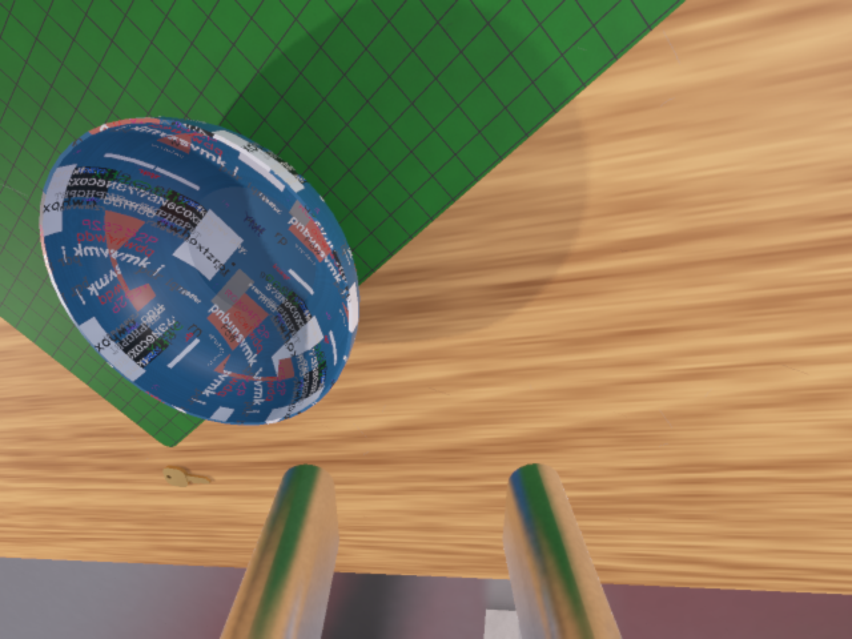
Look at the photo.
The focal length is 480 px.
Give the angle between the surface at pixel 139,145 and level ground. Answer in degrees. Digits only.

59

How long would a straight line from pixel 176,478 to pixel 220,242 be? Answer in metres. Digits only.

0.219

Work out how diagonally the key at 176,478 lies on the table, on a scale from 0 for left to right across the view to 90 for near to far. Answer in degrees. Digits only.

0

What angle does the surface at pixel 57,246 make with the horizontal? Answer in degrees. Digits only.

86

